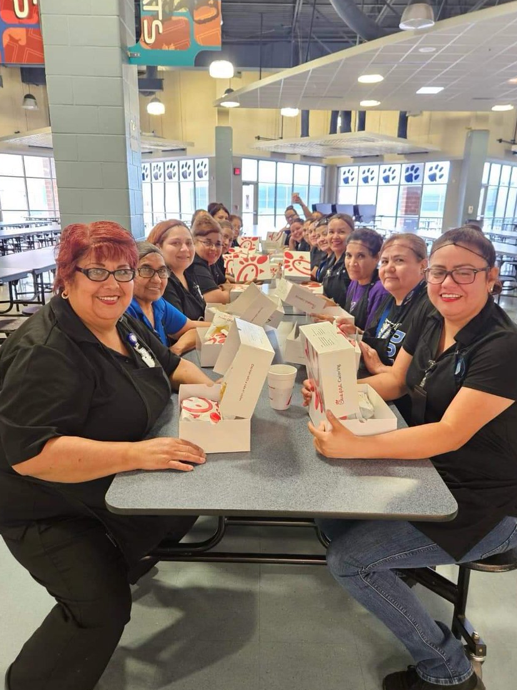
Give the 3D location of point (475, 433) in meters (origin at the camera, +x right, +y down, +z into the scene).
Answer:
(0.63, 0.26, 1.32)

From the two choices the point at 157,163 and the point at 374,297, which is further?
the point at 157,163

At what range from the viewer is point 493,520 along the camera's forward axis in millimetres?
1342

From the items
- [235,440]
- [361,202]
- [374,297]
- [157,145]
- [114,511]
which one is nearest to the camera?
[114,511]

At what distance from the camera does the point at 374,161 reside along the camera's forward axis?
16.1 m

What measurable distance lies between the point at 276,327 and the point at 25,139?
38.6 ft

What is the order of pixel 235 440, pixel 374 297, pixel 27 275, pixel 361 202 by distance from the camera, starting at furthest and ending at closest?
pixel 361 202 → pixel 27 275 → pixel 374 297 → pixel 235 440

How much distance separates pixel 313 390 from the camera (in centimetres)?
149

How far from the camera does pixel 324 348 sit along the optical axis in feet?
4.07

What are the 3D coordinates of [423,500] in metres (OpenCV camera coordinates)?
(0.41, 0.39, 1.15)

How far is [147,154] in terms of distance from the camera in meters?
15.4

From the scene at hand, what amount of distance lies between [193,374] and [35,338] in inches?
26.7

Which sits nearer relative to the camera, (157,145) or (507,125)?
(157,145)

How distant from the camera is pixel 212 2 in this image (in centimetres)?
336

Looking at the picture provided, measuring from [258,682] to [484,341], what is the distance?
4.28ft

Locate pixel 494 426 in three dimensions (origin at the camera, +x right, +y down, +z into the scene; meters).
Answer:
(0.68, 0.24, 1.33)

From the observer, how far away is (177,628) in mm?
1707

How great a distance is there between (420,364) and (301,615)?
1059mm

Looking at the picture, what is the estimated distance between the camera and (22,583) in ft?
6.22

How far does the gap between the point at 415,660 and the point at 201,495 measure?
0.99 m

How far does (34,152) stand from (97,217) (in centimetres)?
1227

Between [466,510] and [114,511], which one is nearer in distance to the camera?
[114,511]

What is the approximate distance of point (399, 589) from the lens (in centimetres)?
141
